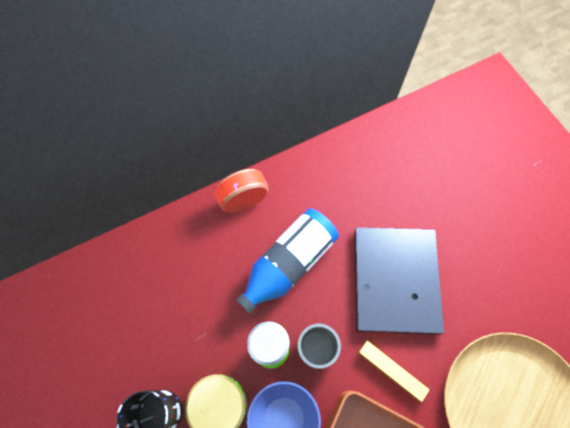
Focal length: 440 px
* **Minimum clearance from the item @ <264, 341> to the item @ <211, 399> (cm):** 4.2
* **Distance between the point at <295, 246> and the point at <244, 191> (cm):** 11.8
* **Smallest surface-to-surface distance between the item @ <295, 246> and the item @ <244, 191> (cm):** 6.9
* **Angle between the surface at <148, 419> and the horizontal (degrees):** 0
